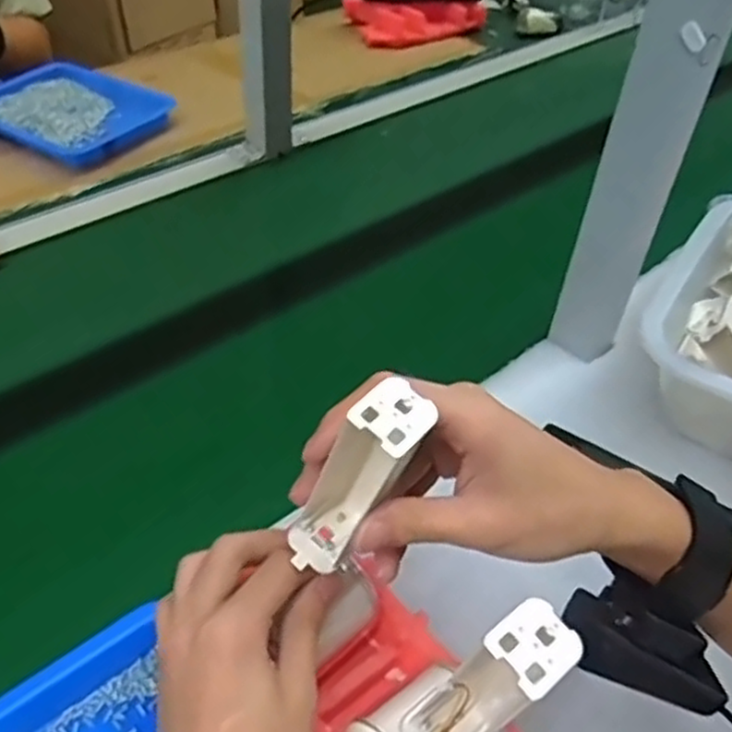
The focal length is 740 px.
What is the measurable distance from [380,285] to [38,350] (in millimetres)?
403

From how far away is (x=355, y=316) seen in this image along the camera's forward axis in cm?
90.9

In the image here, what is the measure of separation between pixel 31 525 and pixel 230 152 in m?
0.449

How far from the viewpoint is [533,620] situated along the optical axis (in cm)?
27.9

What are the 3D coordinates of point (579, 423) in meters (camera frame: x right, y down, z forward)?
(0.170, 0.045, 0.603)

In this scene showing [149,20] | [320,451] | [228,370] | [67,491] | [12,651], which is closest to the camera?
[320,451]

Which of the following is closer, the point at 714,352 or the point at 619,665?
the point at 619,665

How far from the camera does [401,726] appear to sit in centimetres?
33.7

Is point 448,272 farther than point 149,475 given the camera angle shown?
Yes

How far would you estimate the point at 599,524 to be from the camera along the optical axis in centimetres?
32.1

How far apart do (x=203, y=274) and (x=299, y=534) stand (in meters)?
0.513

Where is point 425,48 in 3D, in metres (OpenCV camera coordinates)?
(0.089, -0.477, 1.100)

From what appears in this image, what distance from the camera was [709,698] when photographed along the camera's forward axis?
343mm

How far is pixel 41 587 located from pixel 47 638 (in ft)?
0.136

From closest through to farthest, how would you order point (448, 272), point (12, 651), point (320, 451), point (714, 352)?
point (320, 451) → point (714, 352) → point (12, 651) → point (448, 272)

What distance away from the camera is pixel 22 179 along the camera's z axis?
0.763 m

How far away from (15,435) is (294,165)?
43.5 cm

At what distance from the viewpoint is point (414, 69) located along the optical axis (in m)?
1.116

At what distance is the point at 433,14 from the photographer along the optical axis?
110.3cm

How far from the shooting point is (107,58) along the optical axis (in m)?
2.005

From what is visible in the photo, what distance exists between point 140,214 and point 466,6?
643 mm

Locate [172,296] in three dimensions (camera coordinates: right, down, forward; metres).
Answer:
(-0.205, -0.073, 0.772)

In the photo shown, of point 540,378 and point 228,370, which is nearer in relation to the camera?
point 540,378
